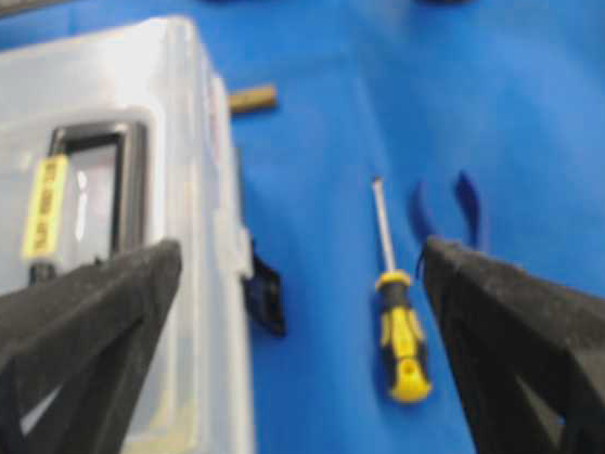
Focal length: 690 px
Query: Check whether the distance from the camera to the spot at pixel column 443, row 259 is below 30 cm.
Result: yes
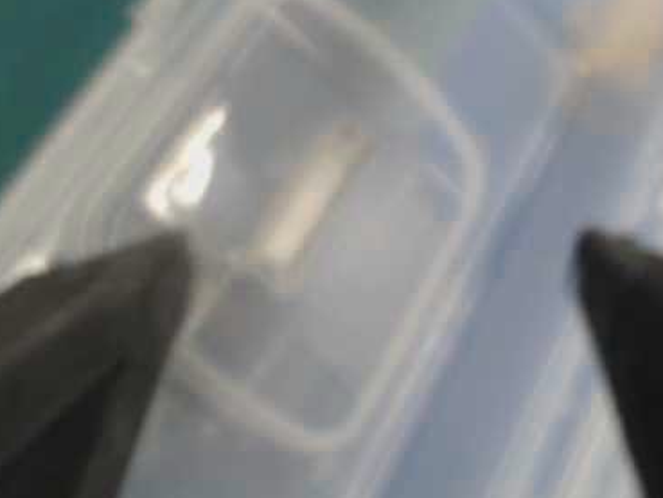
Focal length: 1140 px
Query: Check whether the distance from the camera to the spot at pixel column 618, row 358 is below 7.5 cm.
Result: no
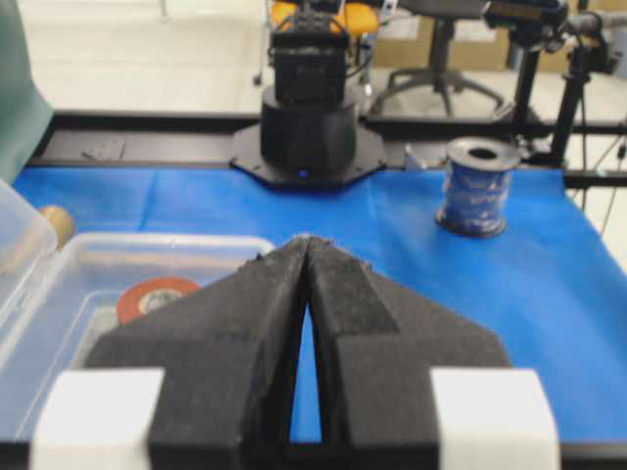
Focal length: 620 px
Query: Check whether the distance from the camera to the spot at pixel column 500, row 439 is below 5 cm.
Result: no
